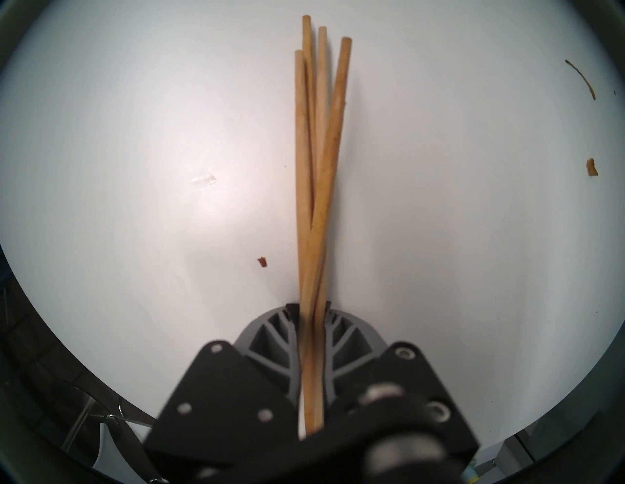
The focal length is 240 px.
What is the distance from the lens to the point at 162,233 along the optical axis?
103 mm

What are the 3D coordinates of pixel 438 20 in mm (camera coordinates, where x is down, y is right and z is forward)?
(-99, 59, 86)

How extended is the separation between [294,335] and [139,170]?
96 millimetres

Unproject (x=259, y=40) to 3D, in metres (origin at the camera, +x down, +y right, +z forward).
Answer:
(-0.079, -0.020, 0.085)

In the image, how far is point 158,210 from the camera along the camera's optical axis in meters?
0.100

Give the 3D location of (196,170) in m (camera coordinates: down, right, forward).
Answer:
(-0.028, -0.047, 0.097)

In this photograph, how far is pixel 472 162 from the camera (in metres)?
0.105

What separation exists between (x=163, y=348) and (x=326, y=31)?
172 mm

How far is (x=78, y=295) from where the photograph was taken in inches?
4.20

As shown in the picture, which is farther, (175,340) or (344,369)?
(175,340)

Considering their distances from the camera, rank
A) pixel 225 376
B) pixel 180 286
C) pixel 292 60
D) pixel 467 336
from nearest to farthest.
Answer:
pixel 225 376 < pixel 292 60 < pixel 180 286 < pixel 467 336

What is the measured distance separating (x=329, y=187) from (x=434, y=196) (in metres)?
0.056

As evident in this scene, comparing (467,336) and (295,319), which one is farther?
(467,336)

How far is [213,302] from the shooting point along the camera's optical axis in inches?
4.47

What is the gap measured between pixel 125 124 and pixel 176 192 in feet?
0.123

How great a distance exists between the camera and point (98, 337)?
0.114 metres

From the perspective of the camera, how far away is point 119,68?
0.082 meters

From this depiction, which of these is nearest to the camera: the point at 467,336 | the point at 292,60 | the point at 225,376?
the point at 225,376

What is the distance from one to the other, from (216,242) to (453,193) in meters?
0.114

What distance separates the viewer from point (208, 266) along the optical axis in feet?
0.356

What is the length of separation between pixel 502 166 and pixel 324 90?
0.315ft

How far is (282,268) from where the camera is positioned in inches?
4.40

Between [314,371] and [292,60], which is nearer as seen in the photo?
[292,60]
